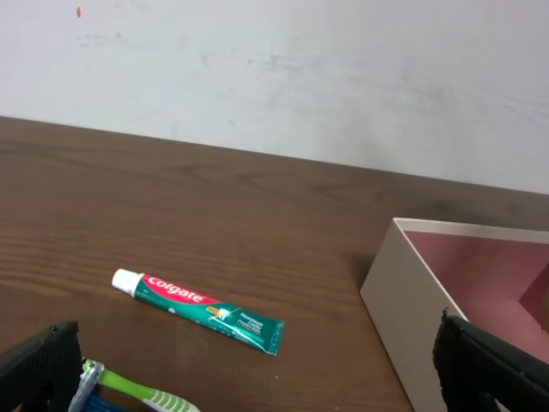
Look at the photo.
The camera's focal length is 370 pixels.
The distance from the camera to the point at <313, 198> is five hundred twenty-four millimetres.
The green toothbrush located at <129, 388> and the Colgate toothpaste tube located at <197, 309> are seventy-seven millimetres apart.
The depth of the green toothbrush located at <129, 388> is two hundred thirty-five millimetres.
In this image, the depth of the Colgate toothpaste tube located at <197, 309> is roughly two hundred ninety-six millimetres.
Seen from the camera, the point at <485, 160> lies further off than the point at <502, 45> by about one hundred twelve millimetres.
